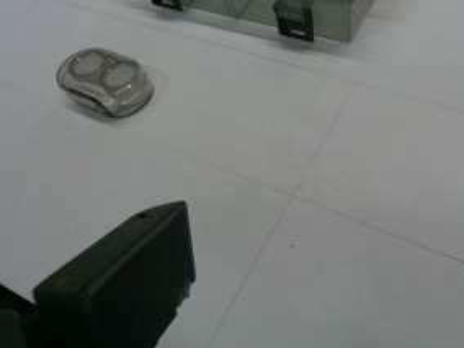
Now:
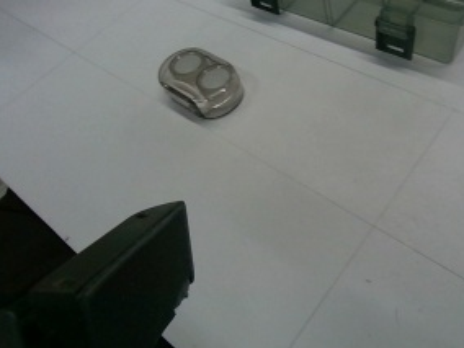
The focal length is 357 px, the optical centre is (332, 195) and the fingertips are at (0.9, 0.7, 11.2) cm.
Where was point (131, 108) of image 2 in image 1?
[31, 116]
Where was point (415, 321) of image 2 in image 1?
[339, 274]
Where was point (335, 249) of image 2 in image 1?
[258, 222]
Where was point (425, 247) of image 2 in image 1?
[342, 207]
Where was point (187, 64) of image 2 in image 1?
[87, 65]
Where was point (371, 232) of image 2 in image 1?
[290, 202]
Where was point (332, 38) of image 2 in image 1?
[238, 29]
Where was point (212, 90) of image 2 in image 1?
[117, 88]
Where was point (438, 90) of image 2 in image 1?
[341, 67]
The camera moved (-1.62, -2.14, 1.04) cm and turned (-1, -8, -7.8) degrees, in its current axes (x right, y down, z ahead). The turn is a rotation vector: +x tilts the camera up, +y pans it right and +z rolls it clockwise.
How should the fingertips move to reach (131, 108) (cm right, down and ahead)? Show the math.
In image 1: (31, 116)
Lens distortion: small
Without the rotation = (31, 116) rotated by (1, 8, 7.8) degrees = (119, 84)
Parallax in y = 84 - 108 = -24 px
Pixels from centre = 84 - 195 = -111 px
Depth = (focal length · move down - pixels from centre · move ahead) / parallax = (357 · (-2.14) - (-111) · 1.04) / (-24) = (-763.98 - (-115.44)) / (-24) = -648.54 / (-24) = 27.0 cm
Right of the camera ≈ -15.4 cm
Down from the camera ≈ -6.6 cm
From the fingertips = (right, down, depth) - fingertips = (-15.4, -6.6, 27.0) - (0.9, 0.7, 11.2) = (-16.3, -7.3, 15.8) cm
Would the fingertips close on that exact spot? no
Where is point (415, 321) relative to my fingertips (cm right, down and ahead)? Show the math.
In image 1: (339, 274)
Lens distortion: small
Without the rotation = (339, 274) rotated by (1, 8, 7.8) degrees = (379, 272)
Parallax in y = 272 - 321 = -49 px
Pixels from centre = 272 - 195 = 77 px
Depth = (focal length · move down - pixels from centre · move ahead) / parallax = (357 · (-2.14) - 77 · 1.04) / (-49) = (-763.98 - 80.08) / (-49) = -844.06 / (-49) = 17.2 cm
Right of the camera = (x - centre x) · depth / focal length = (415 - 332) · 17.2 / 357 = 4.0 cm
Down from the camera = (y - centre y) · depth / focal length = (321 - 195) · 17.2 / 357 = 6.1 cm
From the fingertips = (right, down, depth) - fingertips = (4.0, 6.1, 17.2) - (0.9, 0.7, 11.2) = (3.1, 5.4, 6.0) cm
Would the fingertips close on that exact spot? no
